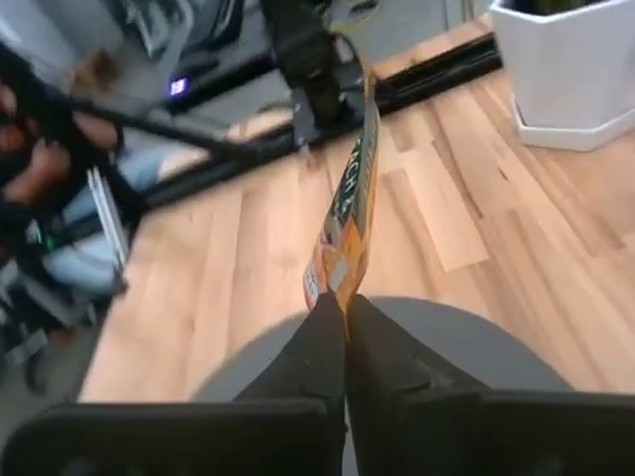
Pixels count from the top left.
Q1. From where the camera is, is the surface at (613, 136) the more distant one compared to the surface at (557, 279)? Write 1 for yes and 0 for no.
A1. 1

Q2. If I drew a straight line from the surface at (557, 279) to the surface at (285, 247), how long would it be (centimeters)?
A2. 28.4

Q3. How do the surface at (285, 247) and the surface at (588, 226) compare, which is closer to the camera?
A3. surface at (588, 226)

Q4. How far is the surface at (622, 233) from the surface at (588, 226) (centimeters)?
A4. 2.5

